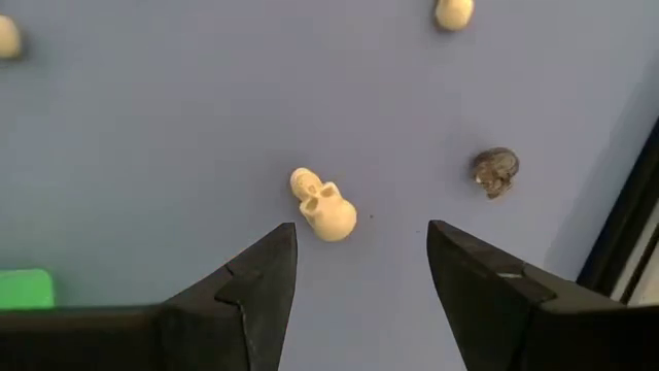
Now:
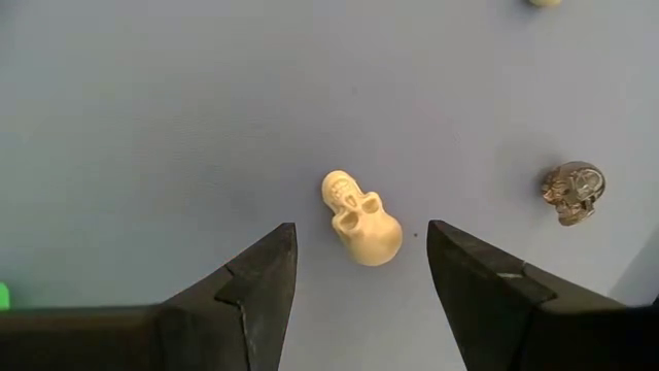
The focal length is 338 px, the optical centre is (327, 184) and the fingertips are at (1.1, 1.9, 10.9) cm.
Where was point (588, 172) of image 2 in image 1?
[503, 155]
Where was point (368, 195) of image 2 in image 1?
[326, 184]
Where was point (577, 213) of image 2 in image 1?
[498, 188]
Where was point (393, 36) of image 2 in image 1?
[336, 60]
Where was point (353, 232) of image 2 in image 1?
[315, 213]
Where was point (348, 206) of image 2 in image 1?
[310, 193]
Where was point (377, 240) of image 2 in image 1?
[336, 220]
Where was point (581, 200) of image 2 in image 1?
[500, 177]
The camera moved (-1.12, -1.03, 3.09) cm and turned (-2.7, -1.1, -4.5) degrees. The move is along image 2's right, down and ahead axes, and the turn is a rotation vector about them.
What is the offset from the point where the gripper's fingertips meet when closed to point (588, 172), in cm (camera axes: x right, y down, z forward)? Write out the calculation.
Same point in image 1: (503, 155)
Lens distortion: small
With the camera's turn undone = (503, 155) rotated by (2.7, 1.1, 4.5) degrees = (514, 153)
Parallax in x = 514 − 588 = -74 px
Pixels from centre = 514 − 327 = 187 px
Depth = (focal length × move right − pixels from centre × move ahead) ÷ parallax = (338 × (-1.12) − 187 × 3.09) ÷ (-74) = (-378.56 − 577.83) ÷ (-74) = -956.39 ÷ (-74) = 12.9 cm
Right of the camera = (x − centre x) × depth ÷ focal length = (588 − 327) × 12.9 ÷ 338 = 10.0 cm
Down from the camera = (y − centre y) × depth ÷ focal length = (172 − 184) × 12.9 ÷ 338 = -0.5 cm
From the fingertips = (right, down, depth) − fingertips = (10.0, -0.5, 12.9) − (1.1, 1.9, 10.9) = (8.9, -2.4, 2.0) cm
Between the fingers? no
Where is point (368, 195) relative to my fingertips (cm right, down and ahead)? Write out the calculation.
Same point in image 1: (326, 184)
Lens distortion: small
With the camera's turn undone = (326, 184) rotated by (2.7, 1.1, 4.5) degrees = (333, 168)
Parallax in x = 333 − 368 = -35 px
Pixels from centre = 333 − 327 = 6 px
Depth = (focal length × move right − pixels from centre × move ahead) ÷ parallax = (338 × (-1.12) − 6 × 3.09) ÷ (-35) = (-378.56 − 18.54) ÷ (-35) = -397.1 ÷ (-35) = 11.3 cm
Right of the camera = (x − centre x) × depth ÷ focal length = (368 − 327) × 11.3 ÷ 338 = 1.4 cm
Down from the camera = (y − centre y) × depth ÷ focal length = (195 − 184) × 11.3 ÷ 338 = 0.4 cm
From the fingertips = (right, down, depth) − fingertips = (1.4, 0.4, 11.3) − (1.1, 1.9, 10.9) = (0.3, -1.5, 0.4) cm
Between the fingers? maybe
